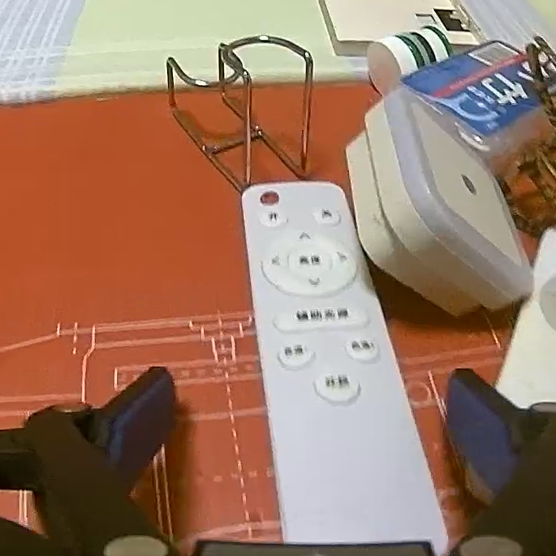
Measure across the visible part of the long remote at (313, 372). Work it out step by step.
True size ≈ 3.8 cm
Opposite edges: (262, 379), (397, 362)
Apparent size = sqrt((397 - 262)^2 + (379 - 362)^2) = 136 px
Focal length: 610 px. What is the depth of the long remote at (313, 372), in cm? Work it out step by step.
Depth = focal length * true size / apparent size = 610 * 3.8 / 136 = 17.0 cm
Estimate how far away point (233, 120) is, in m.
0.264
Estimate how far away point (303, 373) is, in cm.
16.4
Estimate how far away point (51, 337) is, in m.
0.182
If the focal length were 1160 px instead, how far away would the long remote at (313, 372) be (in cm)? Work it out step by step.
Depth = focal length * true size / apparent size = 1160 * 3.8 / 136 = 32.4 cm
